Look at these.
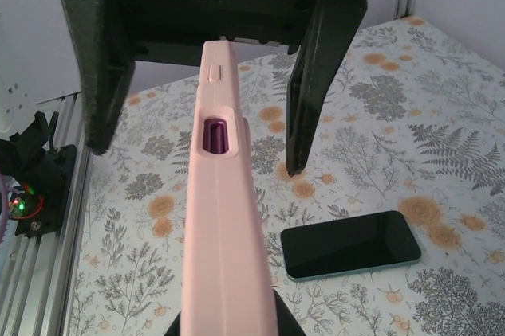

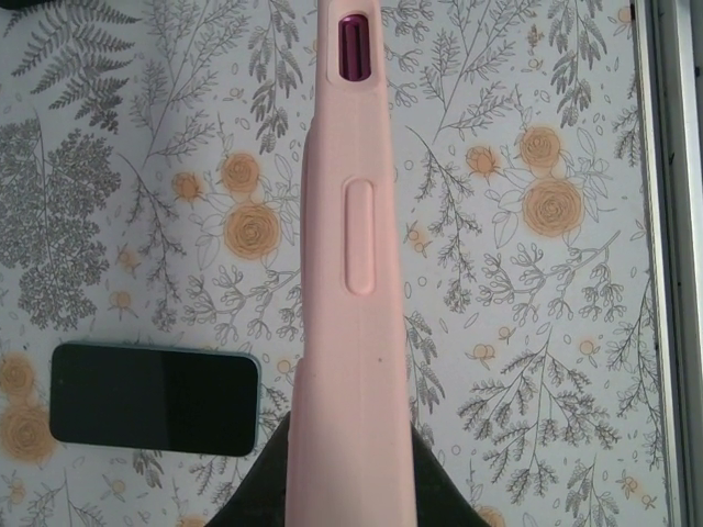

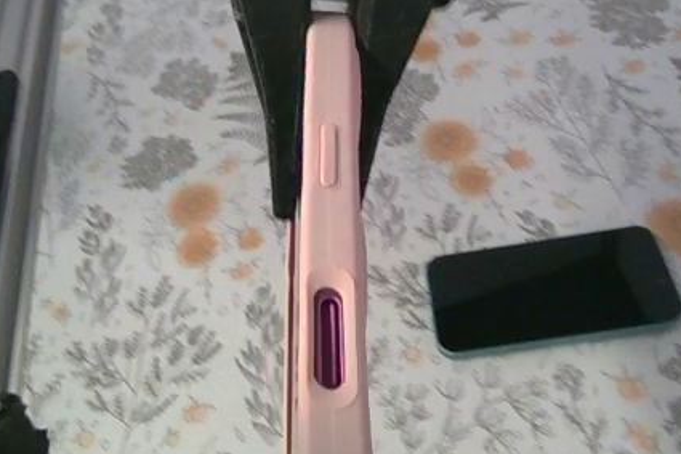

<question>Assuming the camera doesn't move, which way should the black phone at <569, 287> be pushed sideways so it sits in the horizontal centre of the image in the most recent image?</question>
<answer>left</answer>
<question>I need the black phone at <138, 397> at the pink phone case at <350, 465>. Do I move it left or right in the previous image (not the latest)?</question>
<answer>right</answer>
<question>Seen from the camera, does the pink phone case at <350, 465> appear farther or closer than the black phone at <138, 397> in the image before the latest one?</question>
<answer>closer</answer>
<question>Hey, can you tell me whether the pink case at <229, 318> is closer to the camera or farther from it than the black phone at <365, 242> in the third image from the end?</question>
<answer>closer</answer>
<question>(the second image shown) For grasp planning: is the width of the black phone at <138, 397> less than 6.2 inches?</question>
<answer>Yes</answer>
